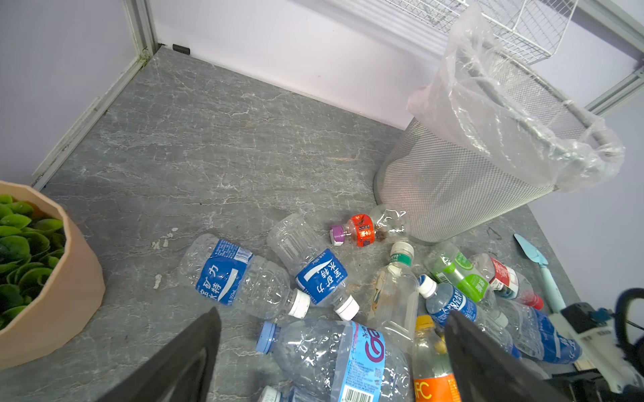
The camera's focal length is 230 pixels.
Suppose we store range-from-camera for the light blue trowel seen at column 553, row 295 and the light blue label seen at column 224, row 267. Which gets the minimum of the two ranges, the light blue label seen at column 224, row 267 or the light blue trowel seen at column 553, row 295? The light blue label.
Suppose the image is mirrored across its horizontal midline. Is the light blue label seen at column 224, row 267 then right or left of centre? Left.
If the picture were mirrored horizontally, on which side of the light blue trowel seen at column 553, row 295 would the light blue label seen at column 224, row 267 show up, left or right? Right.
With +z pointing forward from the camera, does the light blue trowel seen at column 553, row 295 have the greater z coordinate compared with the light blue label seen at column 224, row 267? Yes.
